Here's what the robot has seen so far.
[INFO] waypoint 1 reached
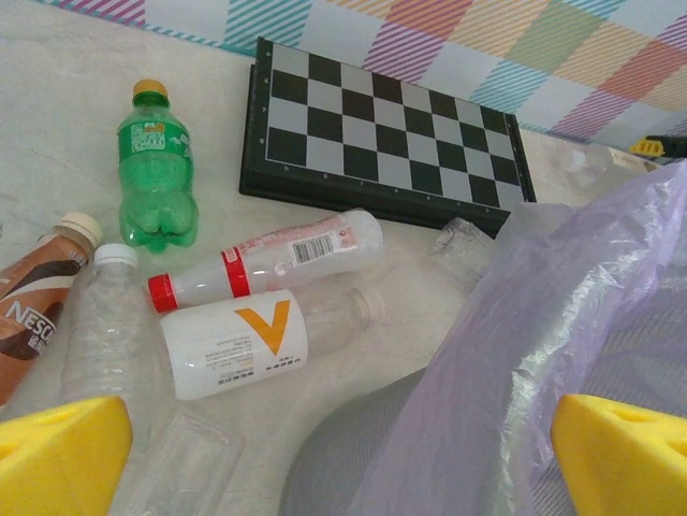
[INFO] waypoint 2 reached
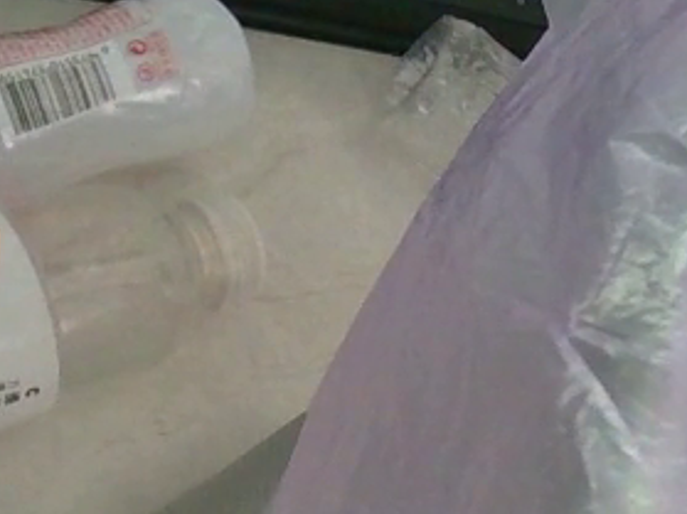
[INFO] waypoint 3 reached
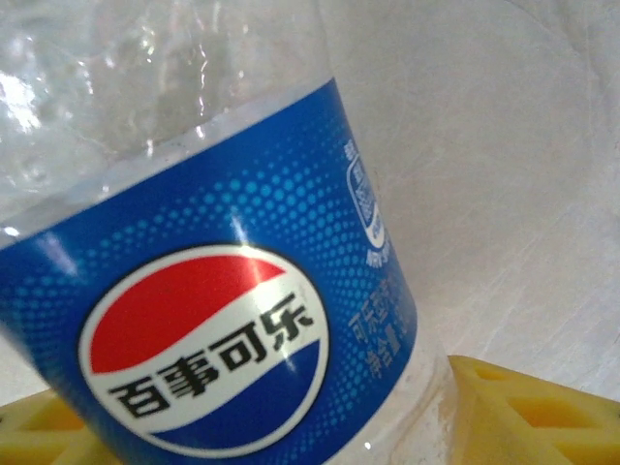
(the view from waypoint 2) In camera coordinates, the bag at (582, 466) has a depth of 69 millimeters.
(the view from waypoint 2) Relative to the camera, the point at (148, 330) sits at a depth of 301 millimeters.
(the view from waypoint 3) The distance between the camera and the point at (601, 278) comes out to 127 millimeters.
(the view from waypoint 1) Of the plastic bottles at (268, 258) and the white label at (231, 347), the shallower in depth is the white label.
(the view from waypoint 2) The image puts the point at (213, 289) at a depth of 320 millimeters.
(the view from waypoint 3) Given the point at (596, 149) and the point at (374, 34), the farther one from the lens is the point at (596, 149).
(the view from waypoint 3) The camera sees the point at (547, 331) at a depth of 131 millimeters.
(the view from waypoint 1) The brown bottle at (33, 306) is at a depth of 277 millimeters.
